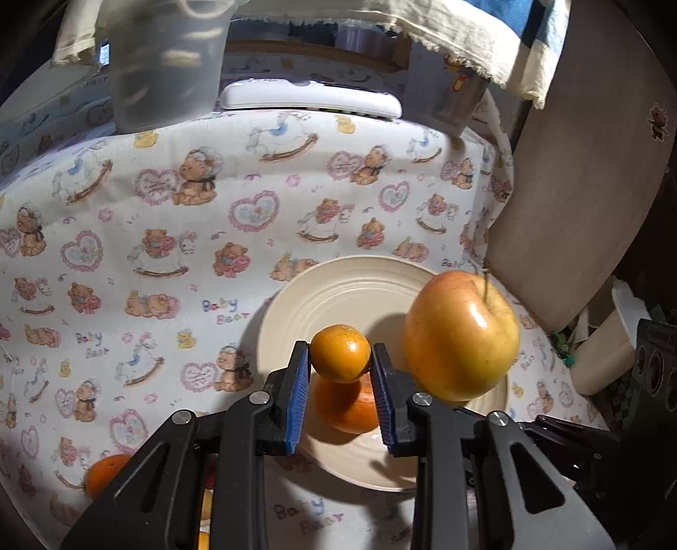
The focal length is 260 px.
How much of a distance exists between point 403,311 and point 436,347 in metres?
0.086

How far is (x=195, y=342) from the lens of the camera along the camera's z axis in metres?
0.177

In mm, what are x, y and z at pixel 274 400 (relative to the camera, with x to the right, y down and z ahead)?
(-21, 40, 81)

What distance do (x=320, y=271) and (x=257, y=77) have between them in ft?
0.711

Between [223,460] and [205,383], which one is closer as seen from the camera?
[223,460]

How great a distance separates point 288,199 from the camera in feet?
0.589

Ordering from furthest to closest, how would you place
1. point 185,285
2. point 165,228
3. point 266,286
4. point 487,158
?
point 487,158
point 266,286
point 185,285
point 165,228

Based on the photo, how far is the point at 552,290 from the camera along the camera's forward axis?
260 mm

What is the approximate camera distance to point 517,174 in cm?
26.4

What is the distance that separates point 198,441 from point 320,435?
98mm

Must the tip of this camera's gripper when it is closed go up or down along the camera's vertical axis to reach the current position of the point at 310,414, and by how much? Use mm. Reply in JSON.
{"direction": "down", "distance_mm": 50}

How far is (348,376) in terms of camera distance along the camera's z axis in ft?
0.360

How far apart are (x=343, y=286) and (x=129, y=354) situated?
0.639 feet

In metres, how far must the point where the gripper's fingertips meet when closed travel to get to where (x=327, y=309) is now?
0.083

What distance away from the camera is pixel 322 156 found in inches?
6.61

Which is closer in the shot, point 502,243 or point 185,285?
point 185,285

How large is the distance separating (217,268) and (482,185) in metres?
0.315

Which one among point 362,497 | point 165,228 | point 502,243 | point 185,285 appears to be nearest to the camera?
point 362,497

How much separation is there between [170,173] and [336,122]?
0.377ft

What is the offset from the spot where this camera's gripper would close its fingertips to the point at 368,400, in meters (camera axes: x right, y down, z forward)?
(0.017, 0.028, -0.002)

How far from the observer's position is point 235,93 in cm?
13.0

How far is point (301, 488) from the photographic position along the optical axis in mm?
120

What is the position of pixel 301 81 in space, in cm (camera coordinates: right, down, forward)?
(-2.6, -14.9, 14.9)

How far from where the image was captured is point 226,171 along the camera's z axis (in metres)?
0.142

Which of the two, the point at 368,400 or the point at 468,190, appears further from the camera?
the point at 468,190

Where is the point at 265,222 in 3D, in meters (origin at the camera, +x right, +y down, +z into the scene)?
(-0.052, -0.045, 0.184)

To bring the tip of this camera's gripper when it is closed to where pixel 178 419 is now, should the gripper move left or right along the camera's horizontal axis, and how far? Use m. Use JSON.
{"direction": "left", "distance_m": 0.051}
